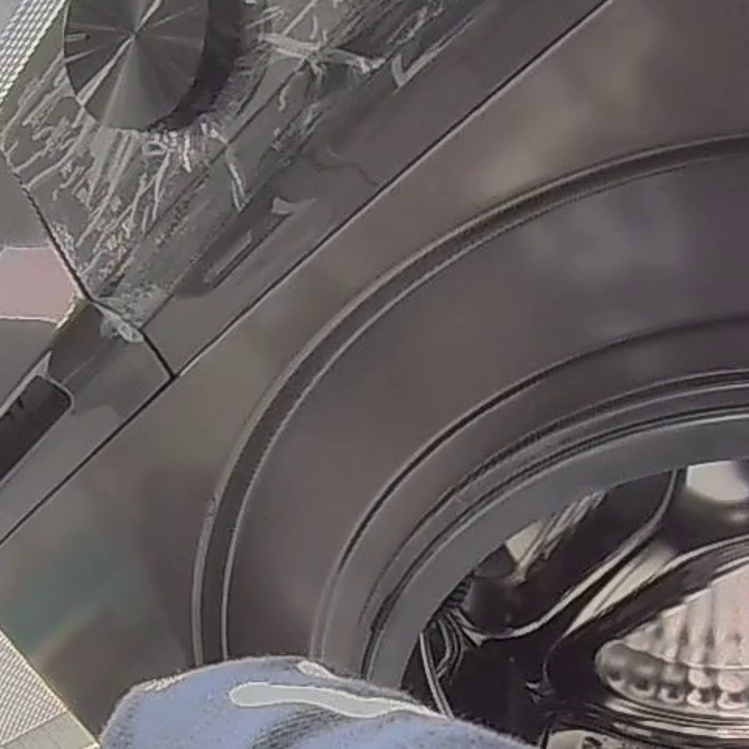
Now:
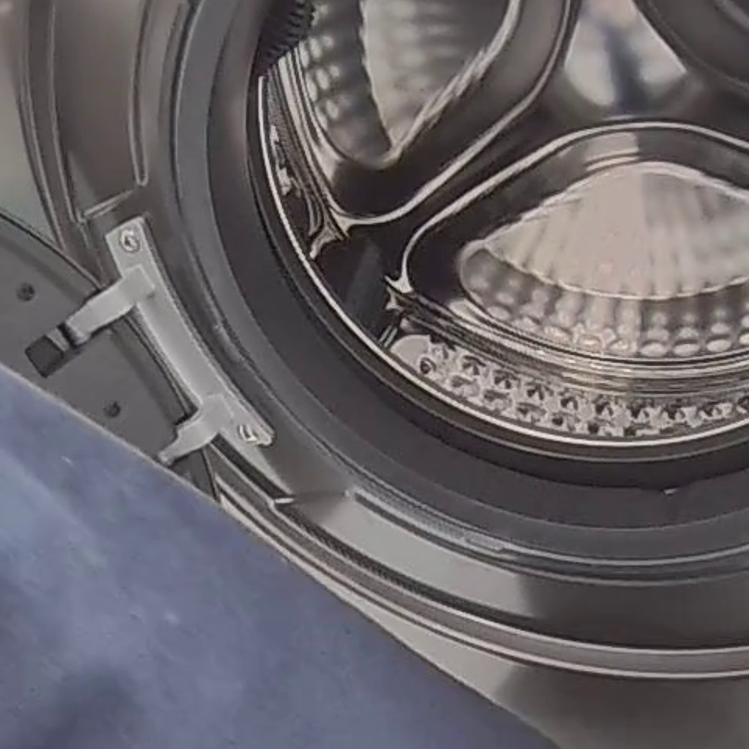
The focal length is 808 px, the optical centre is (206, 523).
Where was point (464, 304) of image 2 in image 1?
[611, 697]
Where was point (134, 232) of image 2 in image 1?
out of view
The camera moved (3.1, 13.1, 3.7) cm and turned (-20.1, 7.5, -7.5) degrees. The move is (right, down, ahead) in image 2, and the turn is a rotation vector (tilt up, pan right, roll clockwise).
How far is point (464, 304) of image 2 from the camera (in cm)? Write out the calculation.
Match in image 1: (611, 697)
Lens distortion: too large to triangulate
Estimated depth ≈ 61.2 cm
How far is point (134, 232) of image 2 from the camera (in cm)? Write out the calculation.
Match in image 1: out of view, so can't triangulate
Estimated depth ≈ 36.5 cm
